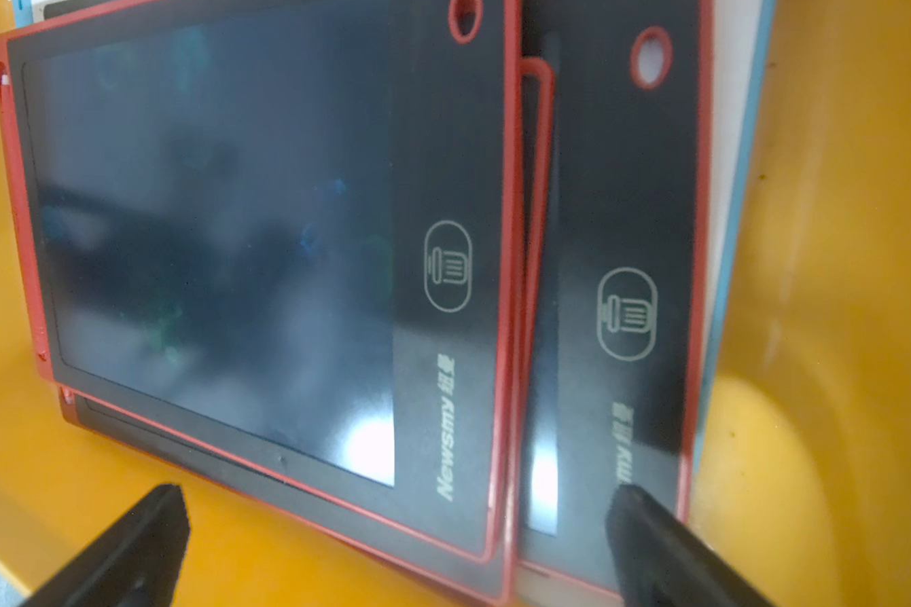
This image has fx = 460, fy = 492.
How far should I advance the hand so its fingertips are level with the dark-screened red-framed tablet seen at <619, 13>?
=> 43mm forward.
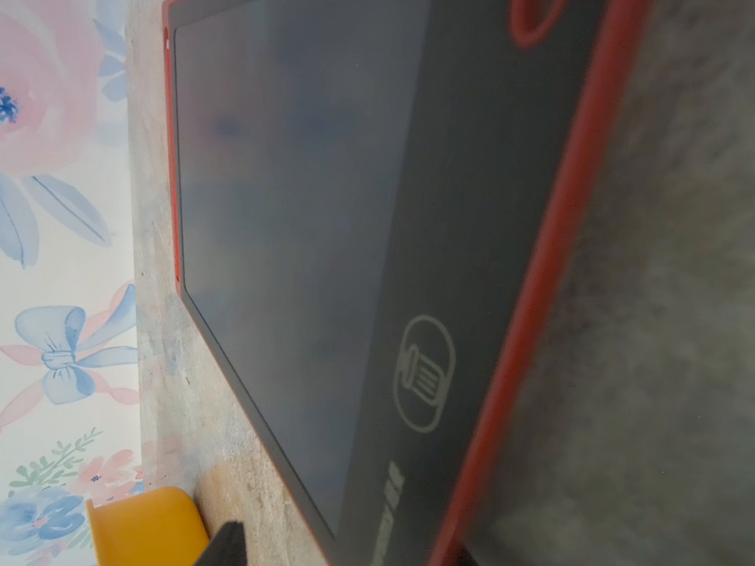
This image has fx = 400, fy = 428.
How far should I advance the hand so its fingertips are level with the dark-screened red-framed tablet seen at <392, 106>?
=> 19mm forward.
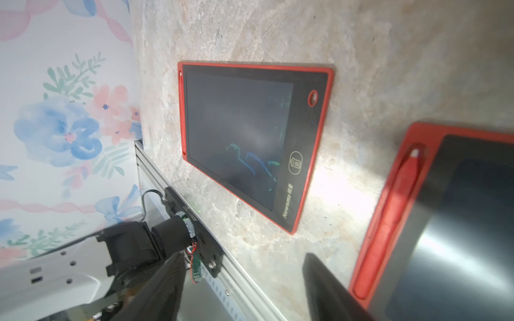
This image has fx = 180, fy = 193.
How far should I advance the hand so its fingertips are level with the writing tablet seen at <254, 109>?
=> 127mm forward.
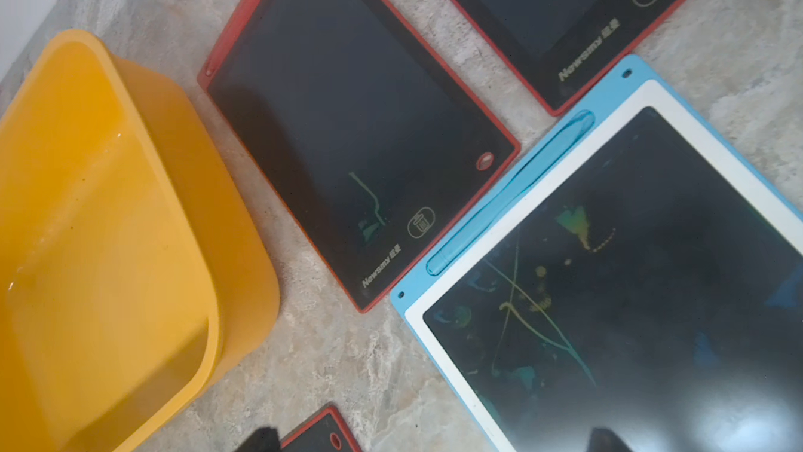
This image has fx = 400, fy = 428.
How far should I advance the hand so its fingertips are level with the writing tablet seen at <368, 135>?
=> 195mm forward.
